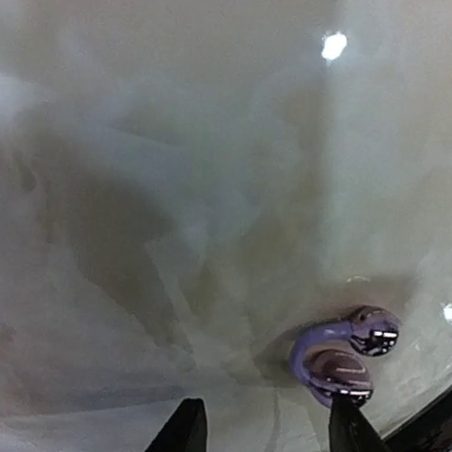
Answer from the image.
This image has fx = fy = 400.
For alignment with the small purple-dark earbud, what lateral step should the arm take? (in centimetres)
Right 1.6 centimeters
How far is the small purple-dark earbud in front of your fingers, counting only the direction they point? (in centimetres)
Roughly 0.7 centimeters
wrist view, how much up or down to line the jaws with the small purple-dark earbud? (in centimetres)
Up 1.0 centimeters
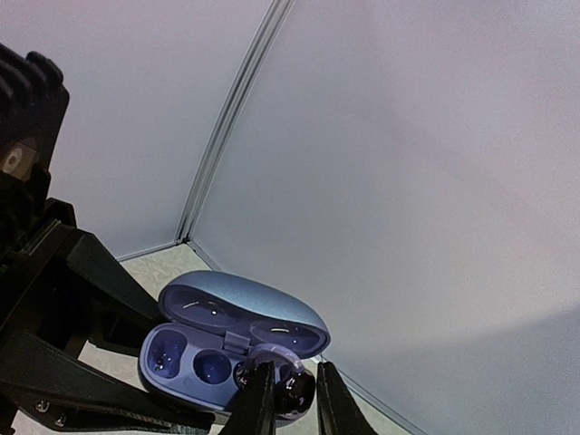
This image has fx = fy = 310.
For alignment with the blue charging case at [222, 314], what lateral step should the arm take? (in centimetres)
Left 2.5 centimeters
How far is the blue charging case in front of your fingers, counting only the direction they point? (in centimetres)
Roughly 1.4 centimeters
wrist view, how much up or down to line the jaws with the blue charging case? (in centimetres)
Up 1.5 centimeters
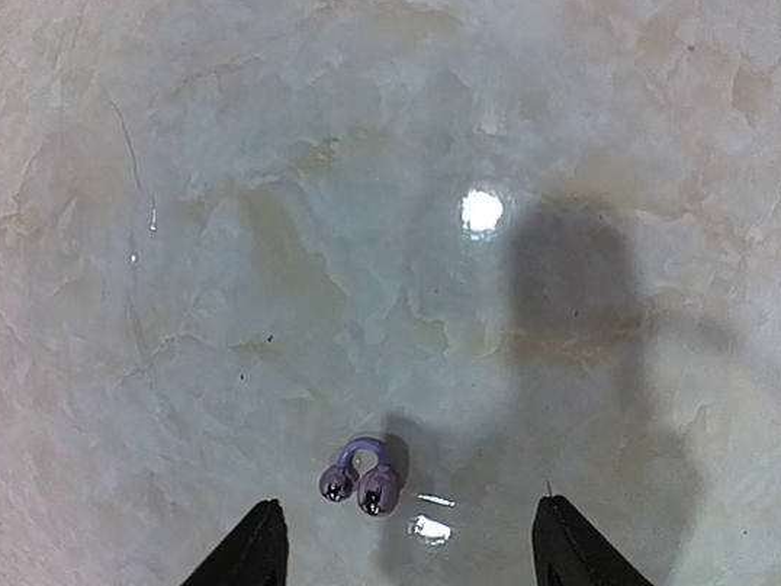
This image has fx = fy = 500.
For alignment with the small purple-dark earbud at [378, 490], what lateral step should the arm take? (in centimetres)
Left 1.0 centimeters
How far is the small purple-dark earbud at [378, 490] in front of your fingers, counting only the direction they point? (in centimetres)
Roughly 4.7 centimeters
